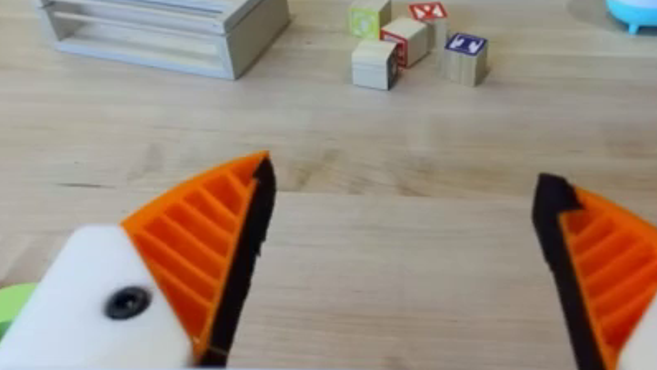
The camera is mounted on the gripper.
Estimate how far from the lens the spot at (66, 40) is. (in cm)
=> About 56.3 cm.
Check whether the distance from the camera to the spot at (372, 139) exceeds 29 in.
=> No.
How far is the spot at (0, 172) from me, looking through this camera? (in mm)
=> 450 mm, roughly.
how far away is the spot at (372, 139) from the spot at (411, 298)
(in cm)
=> Roughly 14.1 cm in a straight line.
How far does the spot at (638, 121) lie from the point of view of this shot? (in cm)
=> 43.4 cm or so.
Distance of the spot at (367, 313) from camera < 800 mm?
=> Yes.
